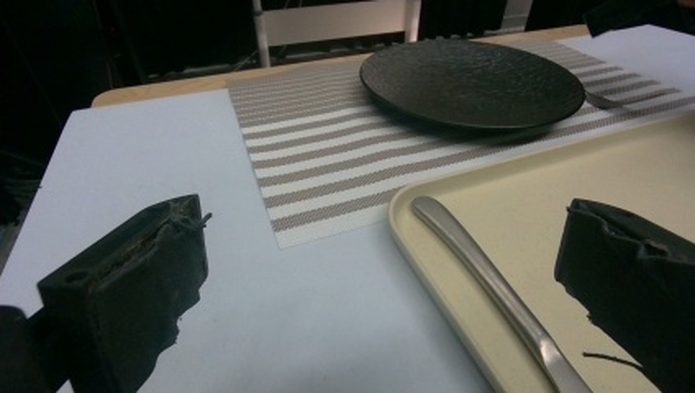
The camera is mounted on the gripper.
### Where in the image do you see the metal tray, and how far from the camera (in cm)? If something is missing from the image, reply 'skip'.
skip

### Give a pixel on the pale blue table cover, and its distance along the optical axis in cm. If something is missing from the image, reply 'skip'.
(131, 164), 28 centimeters

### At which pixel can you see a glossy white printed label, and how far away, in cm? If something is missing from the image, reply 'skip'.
skip

